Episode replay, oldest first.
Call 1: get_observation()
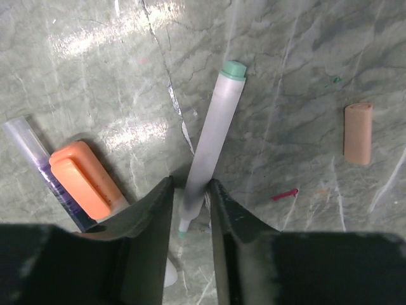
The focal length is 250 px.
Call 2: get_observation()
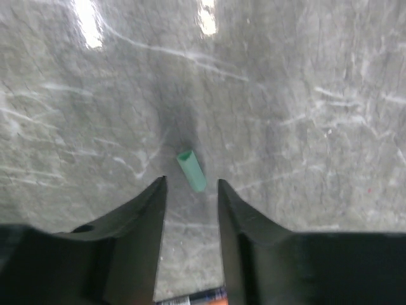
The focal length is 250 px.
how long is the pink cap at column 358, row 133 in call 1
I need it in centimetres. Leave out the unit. 3.2
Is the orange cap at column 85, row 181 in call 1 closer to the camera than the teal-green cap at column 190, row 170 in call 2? yes
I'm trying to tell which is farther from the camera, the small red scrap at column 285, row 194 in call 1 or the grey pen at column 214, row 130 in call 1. small red scrap
